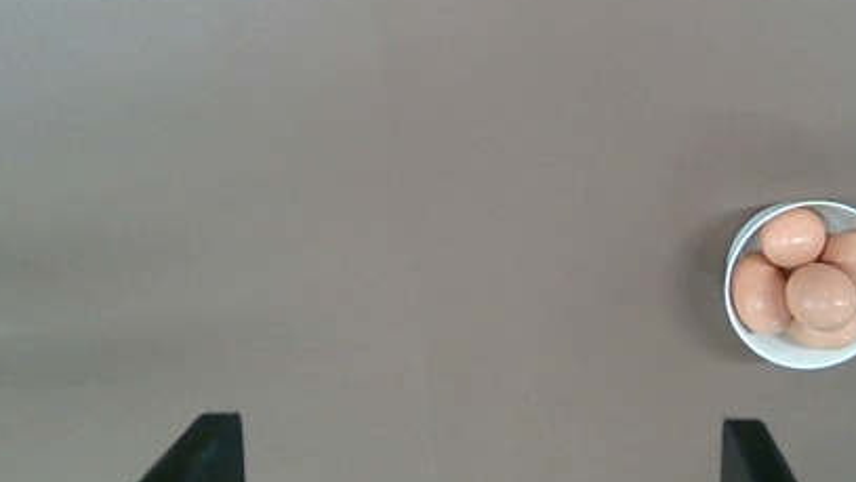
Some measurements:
Counting pixel columns from the left edge, does the white bowl near x=779, y=348 come before the middle column?
(A) no
(B) yes
(A) no
Suppose the picture is rotated 180 degrees. Which side of the gripper would the orange-brown egg near x=756, y=283 then be on, right or left?
(A) left
(B) right
(A) left
Turned upside down by a half turn, would the image show the white bowl near x=779, y=348 in its right half?
(A) no
(B) yes
(A) no
